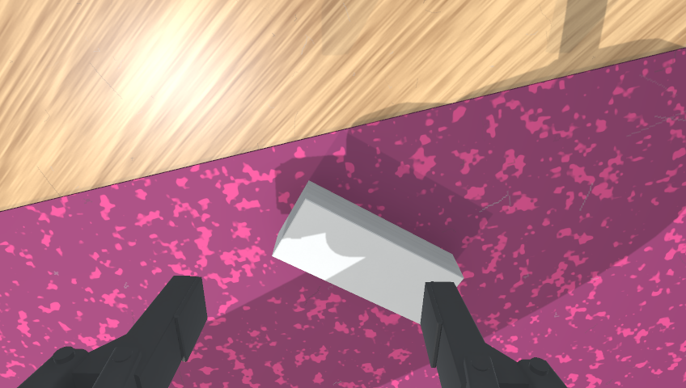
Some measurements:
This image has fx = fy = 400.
1. For the block at 362,252, what's the left/right correction for the gripper (mm)? A rough figure will do.
right by 19mm
2. How far forward, along the gripper's axis, is the block at 362,252 from the tips of the jaws (mm)? A rough figure will do.
about 49mm
3. Say whether pixel 546,311 is less than 400mm from the pincer tips. Yes or no?
yes
4. What two moves in the plane perpendicular to the gripper's axis would put the TCP in line with pixel 213,205 (mm)? A rough figure will do.
left by 57mm, then up by 5mm
5. Could you tell me how far to the left or right pixel 589,238 is from the fingers (mm)? A rough figure will do.
right by 142mm
6. Question for the scene: gripper goes 30mm ahead in its facing direction — is pixel 213,205 still beyond it? Yes or no?
yes
